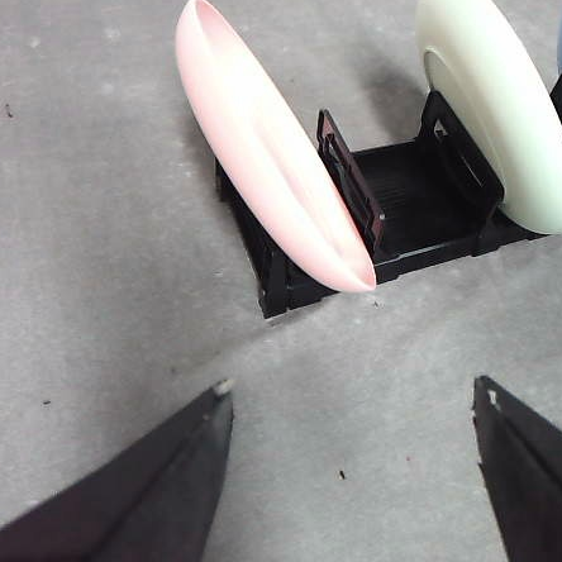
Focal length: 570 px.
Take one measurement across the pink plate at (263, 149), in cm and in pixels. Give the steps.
Physical span ≈ 17.0 cm
Edge pixels: (181, 14), (350, 292)
Span in pixels = √((350 − 181)² + (292 − 14)²) = 325 px
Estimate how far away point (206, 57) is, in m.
0.28
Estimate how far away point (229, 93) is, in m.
0.27
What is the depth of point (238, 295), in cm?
40.3
